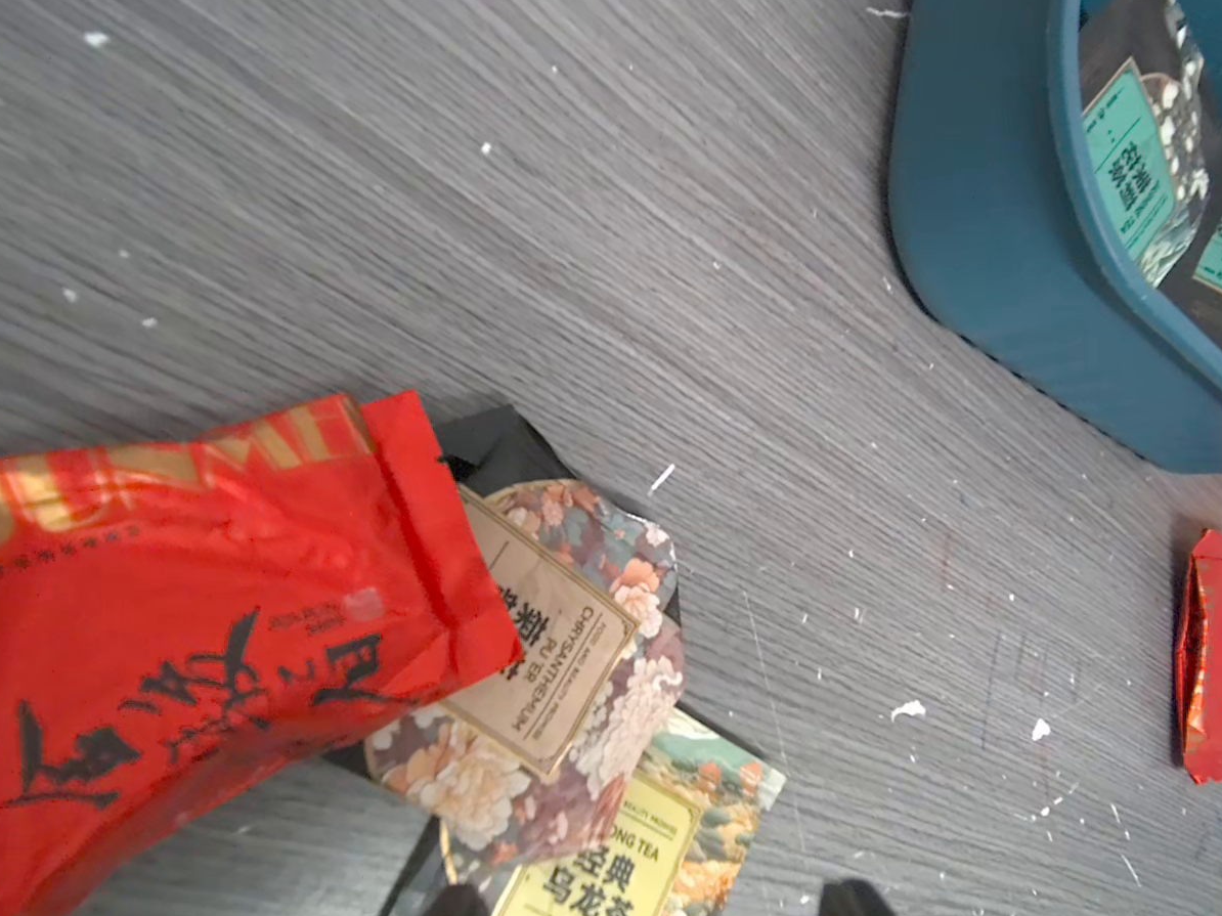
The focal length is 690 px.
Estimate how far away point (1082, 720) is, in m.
0.272
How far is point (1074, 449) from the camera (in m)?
0.278
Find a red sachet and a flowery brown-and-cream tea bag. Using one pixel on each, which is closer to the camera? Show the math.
Red sachet: pixel (69, 638), depth ≈ 9.3 cm
Flowery brown-and-cream tea bag: pixel (519, 756), depth ≈ 14.5 cm
Compare the depths: 9.3 < 14.5
Closer: red sachet
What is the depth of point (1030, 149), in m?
0.169
